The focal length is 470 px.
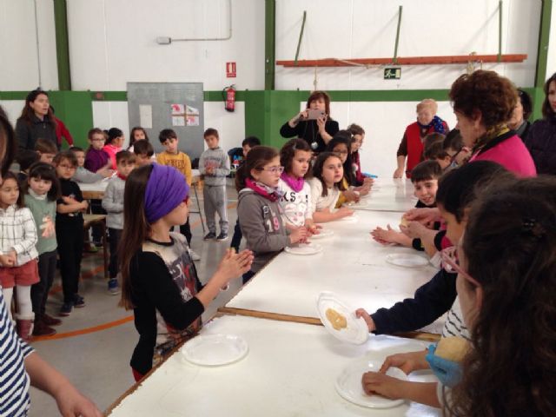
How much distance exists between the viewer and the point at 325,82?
8906 millimetres

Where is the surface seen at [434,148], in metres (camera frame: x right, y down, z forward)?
(1.25, -0.47, 3.75)

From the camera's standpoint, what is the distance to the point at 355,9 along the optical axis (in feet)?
27.8

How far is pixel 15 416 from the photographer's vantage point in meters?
1.07

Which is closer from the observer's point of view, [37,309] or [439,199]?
[439,199]

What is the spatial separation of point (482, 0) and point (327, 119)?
200 inches

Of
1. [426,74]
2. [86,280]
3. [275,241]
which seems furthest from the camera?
[426,74]

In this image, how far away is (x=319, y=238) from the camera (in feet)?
9.31

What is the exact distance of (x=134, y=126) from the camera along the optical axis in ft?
32.7

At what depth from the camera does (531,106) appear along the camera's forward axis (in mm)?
3803

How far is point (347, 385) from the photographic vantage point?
48.6 inches

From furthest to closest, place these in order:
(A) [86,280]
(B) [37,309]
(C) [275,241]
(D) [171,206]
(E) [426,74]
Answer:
(E) [426,74] → (A) [86,280] → (B) [37,309] → (C) [275,241] → (D) [171,206]

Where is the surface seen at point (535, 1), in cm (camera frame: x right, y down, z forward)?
(422, -339, 771)

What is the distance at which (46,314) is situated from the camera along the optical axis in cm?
365

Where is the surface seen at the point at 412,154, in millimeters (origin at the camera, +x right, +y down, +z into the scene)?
(1565, -633, 5484)

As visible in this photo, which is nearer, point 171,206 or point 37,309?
point 171,206

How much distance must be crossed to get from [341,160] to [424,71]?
5.16m

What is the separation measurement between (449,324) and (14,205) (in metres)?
2.74

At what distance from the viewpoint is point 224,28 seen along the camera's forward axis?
9.24m

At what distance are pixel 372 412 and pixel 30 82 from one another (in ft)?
36.3

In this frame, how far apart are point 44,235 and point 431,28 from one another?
7319 millimetres

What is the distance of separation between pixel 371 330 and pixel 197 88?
8730 millimetres

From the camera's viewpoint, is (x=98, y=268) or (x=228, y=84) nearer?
(x=98, y=268)
